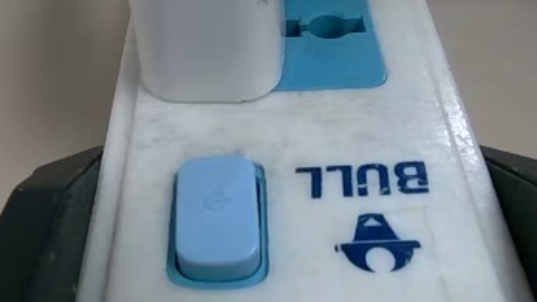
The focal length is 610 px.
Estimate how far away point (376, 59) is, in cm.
10.4
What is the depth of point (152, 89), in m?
0.099
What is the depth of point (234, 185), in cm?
8.0
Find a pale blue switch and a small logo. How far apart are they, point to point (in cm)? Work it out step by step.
Pale blue switch: pixel (215, 237), depth ≈ 7.5 cm
Small logo: pixel (373, 234), depth ≈ 7.8 cm
Offset in the image plane ≈ 2.0 cm
Depth offset = 7.8 - 7.5 = 0.3 cm
Total distance = √(offset in the image plane² + depth offset²) = √(2.0² + 0.3²) = 2.0 cm
